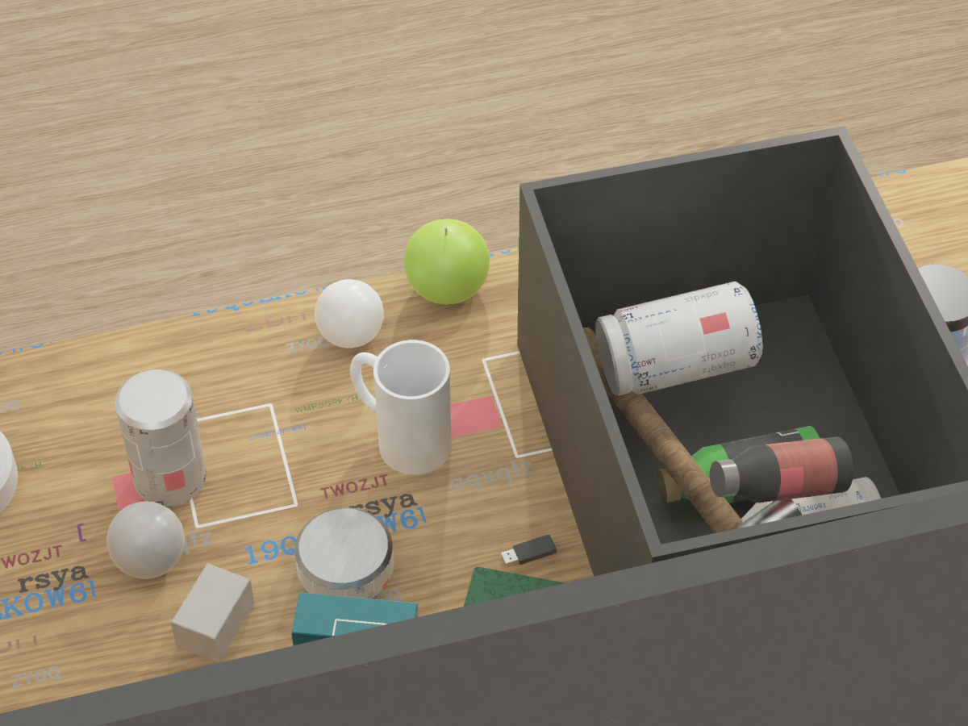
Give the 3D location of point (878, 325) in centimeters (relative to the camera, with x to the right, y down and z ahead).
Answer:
(35.0, -3.3, 176.2)

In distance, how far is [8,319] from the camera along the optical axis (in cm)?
279.4

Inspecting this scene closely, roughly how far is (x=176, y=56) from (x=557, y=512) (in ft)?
5.204

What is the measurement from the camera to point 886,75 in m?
3.104

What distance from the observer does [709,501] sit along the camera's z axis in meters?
1.699

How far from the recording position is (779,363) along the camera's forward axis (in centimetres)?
188.6

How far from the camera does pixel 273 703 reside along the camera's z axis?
1.041 meters

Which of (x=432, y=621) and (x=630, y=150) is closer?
(x=432, y=621)

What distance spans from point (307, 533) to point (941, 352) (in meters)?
0.559

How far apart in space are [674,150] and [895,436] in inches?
50.82

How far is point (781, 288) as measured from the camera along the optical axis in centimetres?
192.1

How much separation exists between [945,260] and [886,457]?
0.265 m

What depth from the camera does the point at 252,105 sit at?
120.71 inches

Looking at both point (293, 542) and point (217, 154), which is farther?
point (217, 154)

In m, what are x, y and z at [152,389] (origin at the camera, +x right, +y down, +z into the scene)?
(-0.286, 0.023, 1.717)

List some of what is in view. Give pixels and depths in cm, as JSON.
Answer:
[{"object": "bottle", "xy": [785, 471], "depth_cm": 163.6}, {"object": "block", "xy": [213, 613], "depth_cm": 167.0}]

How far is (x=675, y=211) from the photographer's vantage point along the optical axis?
1798 millimetres

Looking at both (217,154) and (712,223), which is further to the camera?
(217,154)
